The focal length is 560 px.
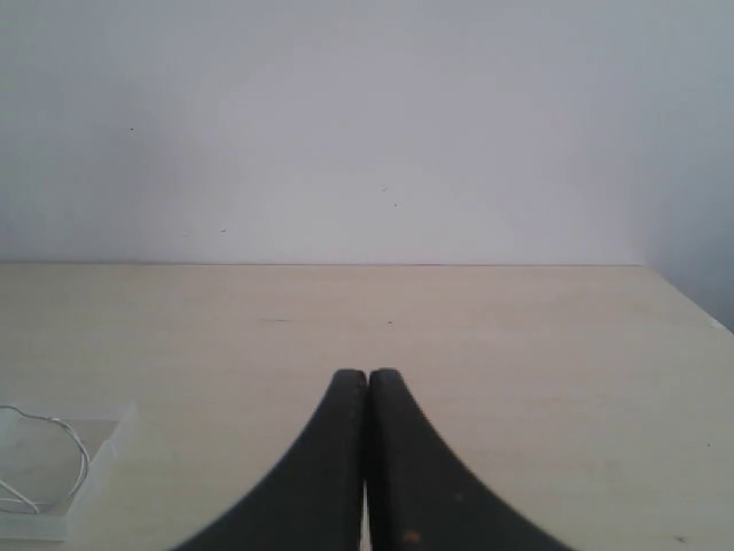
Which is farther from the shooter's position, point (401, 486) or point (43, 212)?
point (43, 212)

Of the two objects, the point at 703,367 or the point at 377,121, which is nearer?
the point at 703,367

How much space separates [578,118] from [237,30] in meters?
0.371

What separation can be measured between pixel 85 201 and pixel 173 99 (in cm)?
16.5

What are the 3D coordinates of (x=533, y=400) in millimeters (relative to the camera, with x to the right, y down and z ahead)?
(138, 120, 466)

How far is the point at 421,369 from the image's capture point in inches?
19.73

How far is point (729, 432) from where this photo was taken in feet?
1.434

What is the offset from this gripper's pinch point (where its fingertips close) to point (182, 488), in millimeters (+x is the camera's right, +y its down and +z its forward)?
(-118, 121, 251)

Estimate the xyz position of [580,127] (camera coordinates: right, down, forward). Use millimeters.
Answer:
(236, -137, 624)

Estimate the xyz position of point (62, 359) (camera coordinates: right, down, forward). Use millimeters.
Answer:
(-265, 93, 499)

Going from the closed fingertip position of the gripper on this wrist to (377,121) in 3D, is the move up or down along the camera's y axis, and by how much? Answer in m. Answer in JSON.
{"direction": "up", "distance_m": 0.175}

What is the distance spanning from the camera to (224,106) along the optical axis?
0.603 metres

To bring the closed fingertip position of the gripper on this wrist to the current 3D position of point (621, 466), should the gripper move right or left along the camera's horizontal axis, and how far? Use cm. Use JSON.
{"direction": "right", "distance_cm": 18.0}

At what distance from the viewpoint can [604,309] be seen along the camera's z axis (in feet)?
2.014

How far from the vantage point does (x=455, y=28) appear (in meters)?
0.572

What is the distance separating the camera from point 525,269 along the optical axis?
2.302ft

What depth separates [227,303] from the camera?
23.67 inches

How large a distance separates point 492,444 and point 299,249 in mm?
350

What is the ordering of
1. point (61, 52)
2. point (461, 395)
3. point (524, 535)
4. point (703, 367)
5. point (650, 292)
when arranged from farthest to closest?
point (650, 292) > point (61, 52) > point (703, 367) > point (461, 395) > point (524, 535)

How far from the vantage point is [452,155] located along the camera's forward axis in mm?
634

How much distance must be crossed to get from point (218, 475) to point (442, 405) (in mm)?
178

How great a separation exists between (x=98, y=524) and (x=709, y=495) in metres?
0.392

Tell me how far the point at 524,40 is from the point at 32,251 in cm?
60.4

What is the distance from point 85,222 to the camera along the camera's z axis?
2.173ft

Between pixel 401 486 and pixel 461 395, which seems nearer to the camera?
pixel 401 486

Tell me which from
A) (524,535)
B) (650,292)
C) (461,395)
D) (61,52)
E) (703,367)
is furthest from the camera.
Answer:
(650,292)

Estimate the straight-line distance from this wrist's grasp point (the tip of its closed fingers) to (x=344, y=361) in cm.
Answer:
39.5
